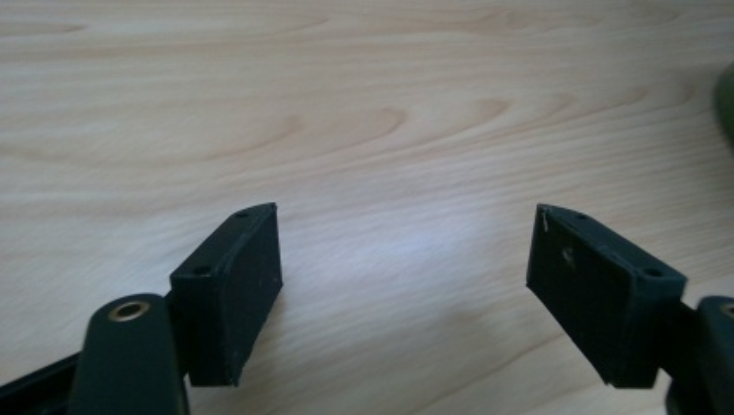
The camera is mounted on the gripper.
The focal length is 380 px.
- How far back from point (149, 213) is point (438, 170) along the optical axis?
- Roughly 2.8cm farther from the camera.
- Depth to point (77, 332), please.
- Maybe 9.5cm.
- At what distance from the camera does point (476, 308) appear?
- It's 11.6cm away.
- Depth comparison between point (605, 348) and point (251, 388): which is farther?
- It would be point (251, 388).
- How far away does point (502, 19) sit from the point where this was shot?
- 19.9cm.
